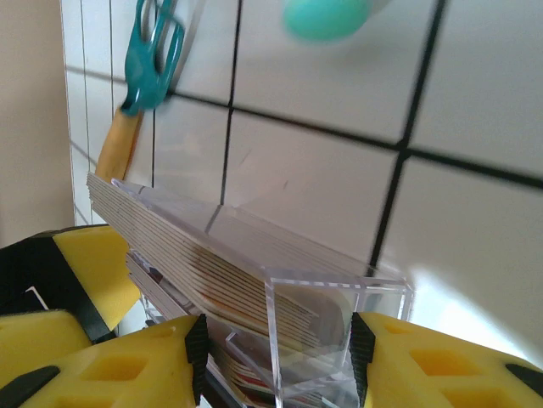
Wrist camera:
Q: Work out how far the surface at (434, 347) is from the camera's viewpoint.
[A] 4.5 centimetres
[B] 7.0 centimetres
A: B
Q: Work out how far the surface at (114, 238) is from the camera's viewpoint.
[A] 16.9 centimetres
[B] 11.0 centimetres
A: A
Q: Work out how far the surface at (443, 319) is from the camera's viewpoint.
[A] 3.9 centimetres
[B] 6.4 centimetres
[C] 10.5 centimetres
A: C
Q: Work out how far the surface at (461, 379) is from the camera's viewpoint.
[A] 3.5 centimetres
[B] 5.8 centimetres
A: B
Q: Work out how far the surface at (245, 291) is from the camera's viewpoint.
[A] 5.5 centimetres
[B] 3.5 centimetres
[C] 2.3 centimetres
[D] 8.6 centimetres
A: D
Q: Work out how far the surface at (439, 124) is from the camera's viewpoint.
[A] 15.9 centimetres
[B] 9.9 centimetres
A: B
